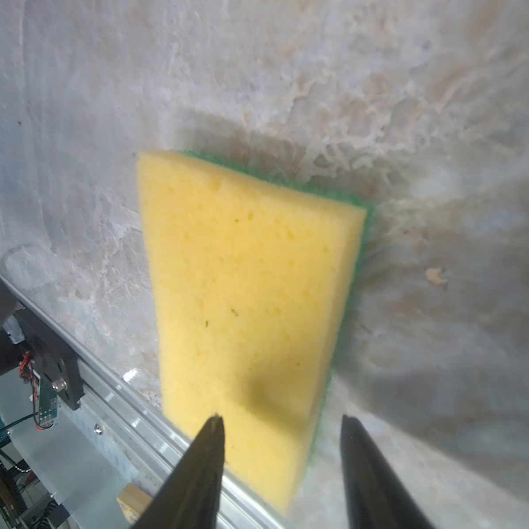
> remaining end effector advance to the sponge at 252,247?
I'd say 1.3 centimetres.
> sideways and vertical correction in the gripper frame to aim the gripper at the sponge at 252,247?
You'd move 1.0 centimetres to the left and 5.5 centimetres up.
